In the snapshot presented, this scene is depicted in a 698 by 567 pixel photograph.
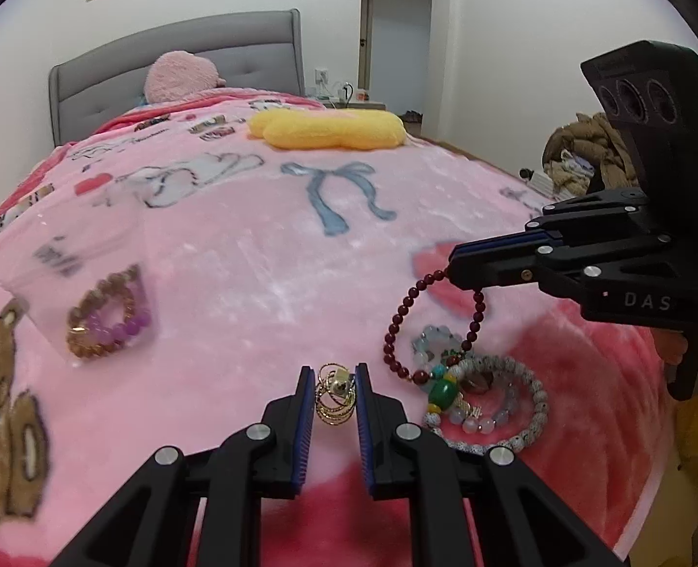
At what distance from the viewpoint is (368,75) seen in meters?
3.02

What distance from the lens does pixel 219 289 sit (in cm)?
18.4

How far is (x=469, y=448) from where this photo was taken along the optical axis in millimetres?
111

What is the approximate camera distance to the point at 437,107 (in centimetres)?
231.0

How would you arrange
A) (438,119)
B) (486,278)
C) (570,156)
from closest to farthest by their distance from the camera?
(486,278), (570,156), (438,119)

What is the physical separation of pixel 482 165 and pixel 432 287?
426mm

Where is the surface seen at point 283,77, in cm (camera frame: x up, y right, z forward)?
(123.1, -37.0, 144.5)

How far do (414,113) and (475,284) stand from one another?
3.96 meters

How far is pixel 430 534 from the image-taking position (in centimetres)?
4.2

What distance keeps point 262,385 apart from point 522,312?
172 mm

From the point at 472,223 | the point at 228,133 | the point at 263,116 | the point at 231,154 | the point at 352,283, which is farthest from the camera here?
the point at 228,133

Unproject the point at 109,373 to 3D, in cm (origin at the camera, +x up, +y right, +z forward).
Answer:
(-4.8, -13.4, 12.3)

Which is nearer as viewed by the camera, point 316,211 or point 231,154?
point 316,211

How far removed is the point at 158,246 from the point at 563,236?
0.29m

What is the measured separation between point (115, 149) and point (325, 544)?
102.3 cm

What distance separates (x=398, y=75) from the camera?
10.018 ft

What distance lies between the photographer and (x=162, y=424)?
0.11 m

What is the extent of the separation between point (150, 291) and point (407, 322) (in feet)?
0.57

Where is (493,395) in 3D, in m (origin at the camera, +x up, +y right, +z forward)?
(-0.057, 0.076, 0.135)

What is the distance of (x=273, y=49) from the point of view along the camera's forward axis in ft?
4.40

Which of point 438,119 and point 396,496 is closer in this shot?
point 396,496

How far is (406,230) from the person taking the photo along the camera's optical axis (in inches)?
10.09

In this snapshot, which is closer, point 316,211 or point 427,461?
point 427,461
